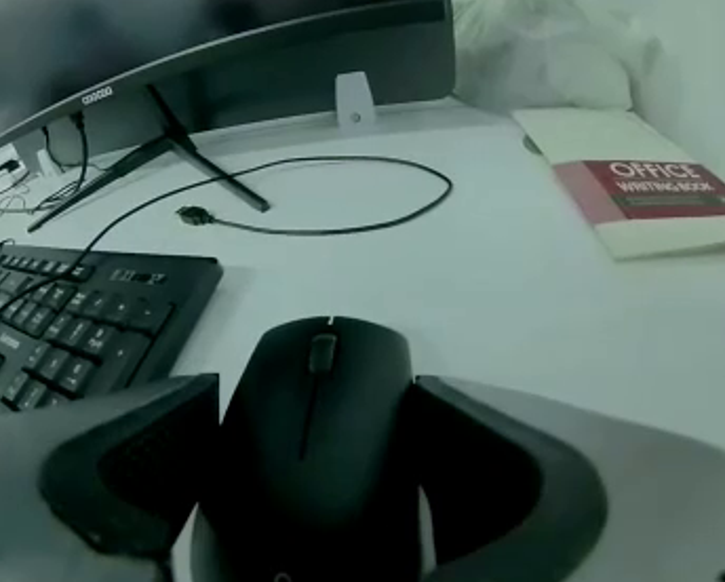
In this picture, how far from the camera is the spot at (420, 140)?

26.3cm

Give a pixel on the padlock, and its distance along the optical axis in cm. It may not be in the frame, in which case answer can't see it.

can't see it

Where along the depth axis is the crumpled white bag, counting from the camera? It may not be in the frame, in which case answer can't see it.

23.1cm

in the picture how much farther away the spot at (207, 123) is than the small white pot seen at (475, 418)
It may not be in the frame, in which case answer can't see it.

can't see it

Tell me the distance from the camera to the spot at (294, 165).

26.3cm

